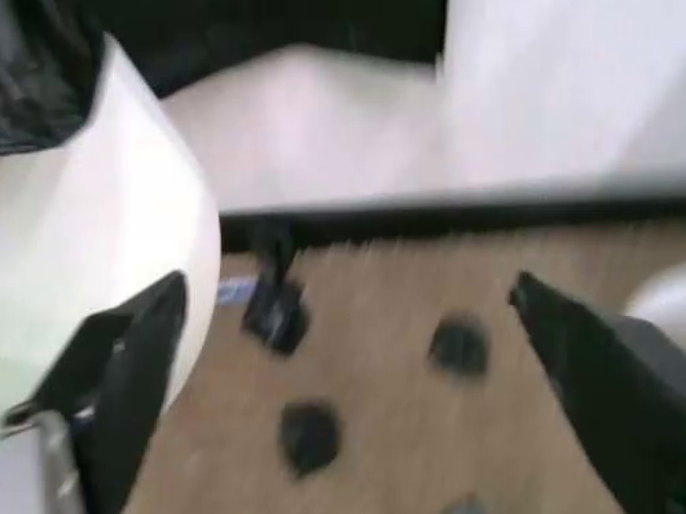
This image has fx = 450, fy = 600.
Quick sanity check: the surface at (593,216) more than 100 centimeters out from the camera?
no
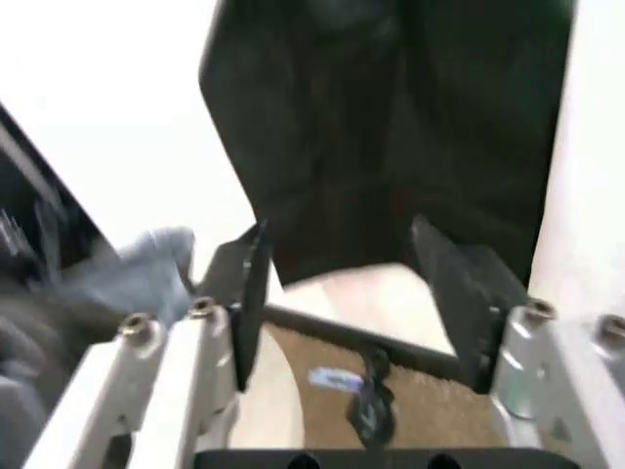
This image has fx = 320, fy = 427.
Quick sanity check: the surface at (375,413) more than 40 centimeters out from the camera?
yes
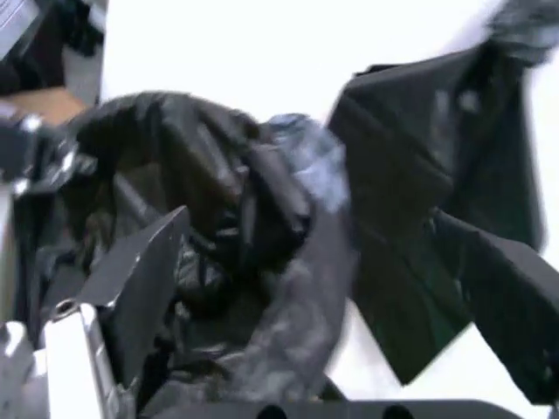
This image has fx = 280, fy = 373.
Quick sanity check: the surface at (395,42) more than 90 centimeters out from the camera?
no
